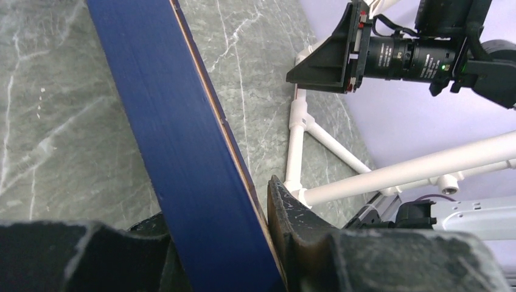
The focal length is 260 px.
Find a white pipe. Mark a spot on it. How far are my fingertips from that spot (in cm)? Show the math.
Where the fingertips would meet: pixel (246, 178), depth ≈ 14.9 cm
White pipe: pixel (493, 150), depth ≈ 25.4 cm
Ahead = object depth - fingertip depth = 25.4 - 14.9 = 10.5 cm
Right of the fingertips ≈ 23.8 cm
Down from the fingertips ≈ -1.5 cm
Total distance = sqrt(ahead^2 + right^2 + down^2) = sqrt(10.5^2 + 23.8^2 + (-1.5)^2) = 26.1 cm
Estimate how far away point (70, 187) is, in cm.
24.7
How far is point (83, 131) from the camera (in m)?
0.267
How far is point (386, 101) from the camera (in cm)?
74.9
